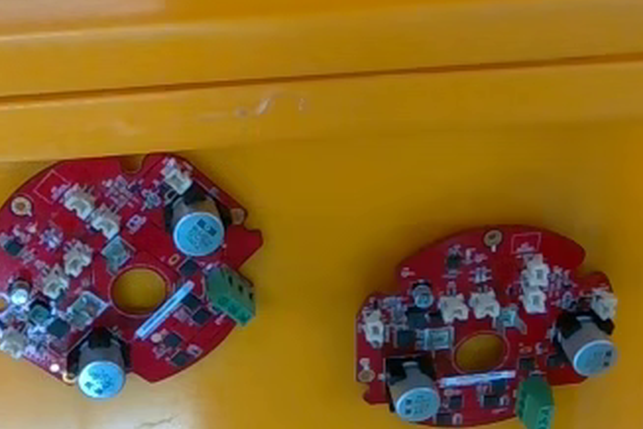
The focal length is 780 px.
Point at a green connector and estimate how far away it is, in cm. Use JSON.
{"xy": [229, 292], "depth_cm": 26.1}
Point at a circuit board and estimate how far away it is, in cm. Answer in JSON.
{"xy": [54, 260], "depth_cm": 25.7}
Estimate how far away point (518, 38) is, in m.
0.186
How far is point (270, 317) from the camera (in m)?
0.279
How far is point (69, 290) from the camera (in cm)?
26.2
